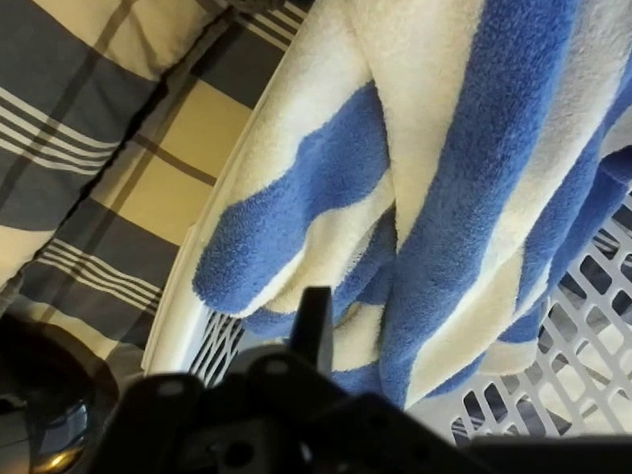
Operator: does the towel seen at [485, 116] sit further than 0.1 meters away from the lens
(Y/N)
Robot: Y.
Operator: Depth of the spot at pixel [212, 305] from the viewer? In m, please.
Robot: 0.35 meters.
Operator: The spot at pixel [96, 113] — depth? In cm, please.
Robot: 45 centimeters.
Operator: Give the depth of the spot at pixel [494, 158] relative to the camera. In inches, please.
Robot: 12 inches.
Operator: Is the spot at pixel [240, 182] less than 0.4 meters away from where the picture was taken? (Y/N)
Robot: Y.
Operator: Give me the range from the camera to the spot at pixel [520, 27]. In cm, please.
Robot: 26 centimeters.
